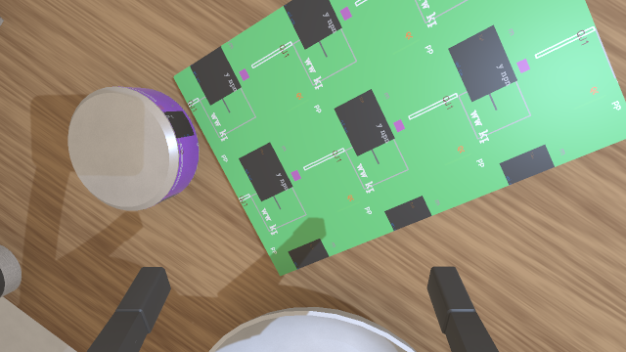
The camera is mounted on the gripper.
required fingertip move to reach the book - right 0.057m; up 0.026m; forward 0.114m
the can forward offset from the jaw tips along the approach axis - 0.112m
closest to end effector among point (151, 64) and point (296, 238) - point (296, 238)
